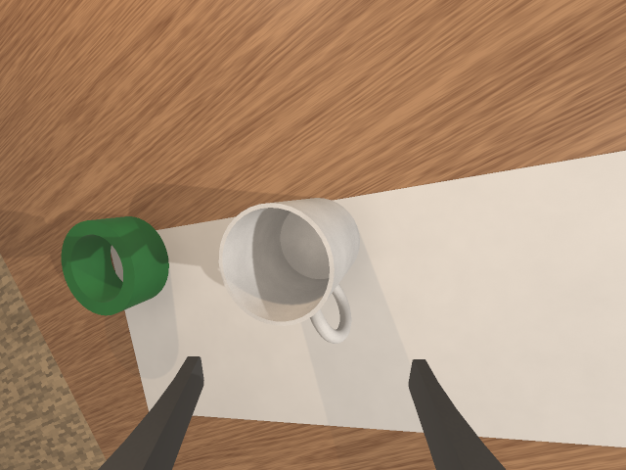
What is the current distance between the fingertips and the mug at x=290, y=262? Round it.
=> Close to 0.20 meters.
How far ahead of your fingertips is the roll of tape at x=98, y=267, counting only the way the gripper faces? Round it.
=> About 0.25 meters along the axis.
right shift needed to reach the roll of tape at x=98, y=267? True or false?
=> false
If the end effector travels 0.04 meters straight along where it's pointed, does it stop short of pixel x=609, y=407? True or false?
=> true
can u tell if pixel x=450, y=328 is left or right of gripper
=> My answer: right.
